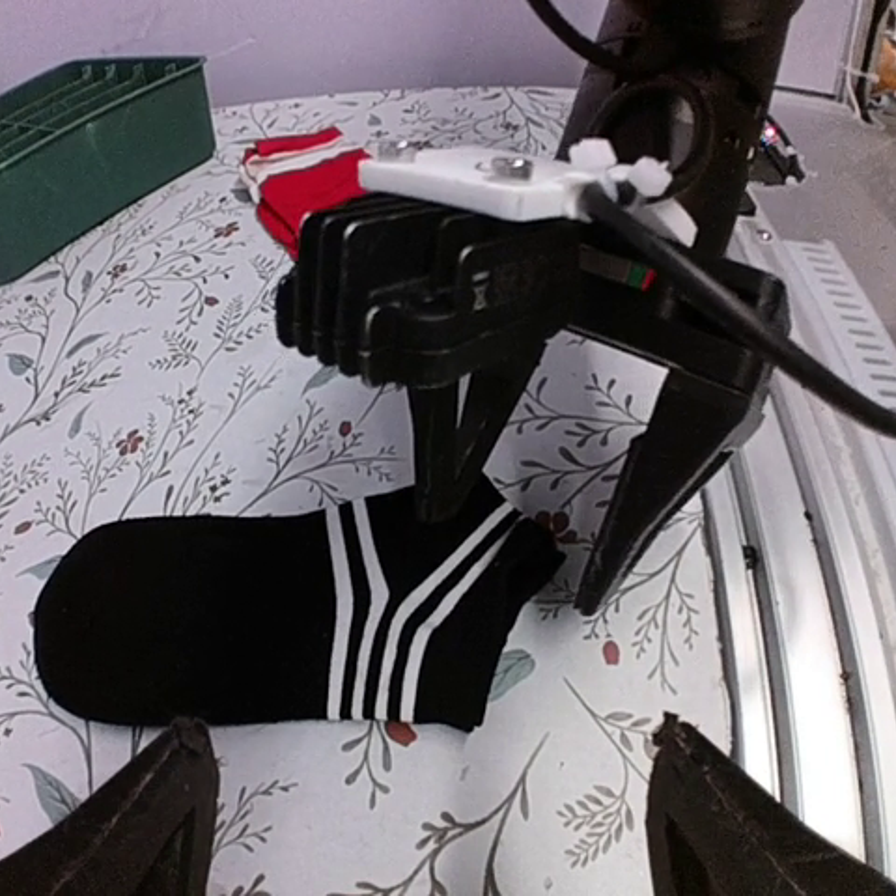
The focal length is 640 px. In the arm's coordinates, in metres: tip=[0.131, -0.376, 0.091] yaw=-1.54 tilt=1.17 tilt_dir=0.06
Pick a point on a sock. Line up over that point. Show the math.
Sock: at (351, 611)
Where the gripper would land: (451, 824)
Gap right in the picture: about -0.031 m
Gap up in the picture: about 0.068 m
Picture right, in the arm's axes = (cos(yaw), sin(yaw)) = (cos(-1.54), sin(-1.54)) = (0.031, -1.000)
Picture up, in the arm's axes = (-sin(yaw), cos(yaw)) = (1.000, 0.031)
Move = gap right * picture right + gap up * picture up = -0.031 * (0.031, -1.000) + 0.068 * (1.000, 0.031) = (0.067, 0.033) m
Goal = tip + move = (0.131, -0.376) + (0.067, 0.033) = (0.198, -0.343) m
Distance to move = sqrt(0.067^2 + 0.033^2) = 0.075 m
Lined up already (within 0.02 m)? 0.075 >= 0.02, so no
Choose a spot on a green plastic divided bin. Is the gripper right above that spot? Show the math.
Green plastic divided bin: at (53, 157)
Where the gripper would land: (451, 824)
Gap right in the picture: about -0.258 m
Gap up in the picture: about 0.357 m
Picture right, in the arm's axes = (cos(yaw), sin(yaw)) = (cos(-1.54), sin(-1.54)) = (0.031, -1.000)
Picture up, in the arm's axes = (-sin(yaw), cos(yaw)) = (1.000, 0.031)
Move = gap right * picture right + gap up * picture up = -0.258 * (0.031, -1.000) + 0.357 * (1.000, 0.031) = (0.349, 0.269) m
Goal = tip + move = (0.131, -0.376) + (0.349, 0.269) = (0.480, -0.107) m
Distance to move = sqrt(0.349^2 + 0.269^2) = 0.441 m
Lined up (within 0.02 m)? 0.441 >= 0.02, so no
